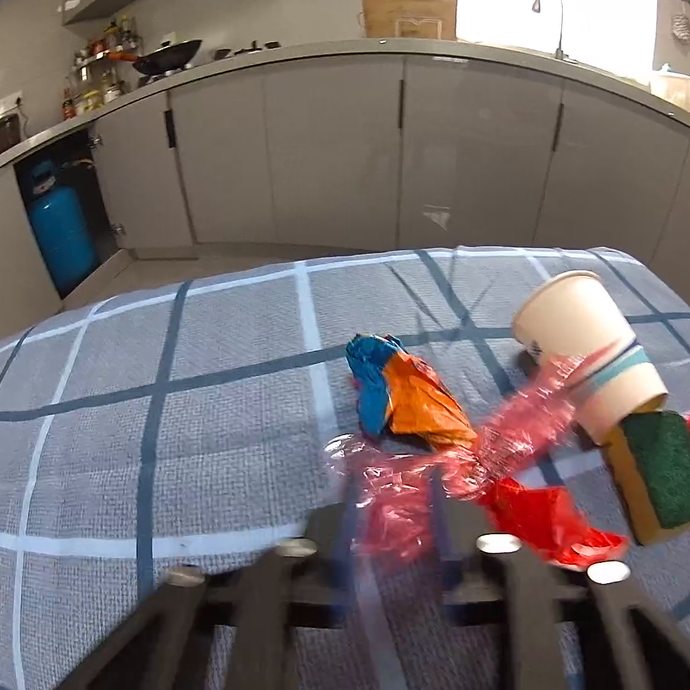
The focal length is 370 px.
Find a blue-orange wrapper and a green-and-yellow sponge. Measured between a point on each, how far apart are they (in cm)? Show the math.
Blue-orange wrapper: at (401, 394), depth ≈ 16.9 cm
Green-and-yellow sponge: at (664, 477), depth ≈ 14.1 cm
Gap in the image plane ≈ 13.7 cm
Depth gap = 16.9 − 14.1 = 2.8 cm
Straight-line distance = √(gap in the image plane² + depth gap²) = √(13.7² + 2.8²) = 14.0 cm
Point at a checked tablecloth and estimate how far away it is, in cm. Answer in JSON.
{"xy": [96, 441], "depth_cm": 17.4}
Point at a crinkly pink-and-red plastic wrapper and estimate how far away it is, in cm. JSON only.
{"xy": [395, 519], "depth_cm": 12.6}
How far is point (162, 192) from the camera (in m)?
1.085
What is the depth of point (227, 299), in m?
0.264
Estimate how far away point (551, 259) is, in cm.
32.6
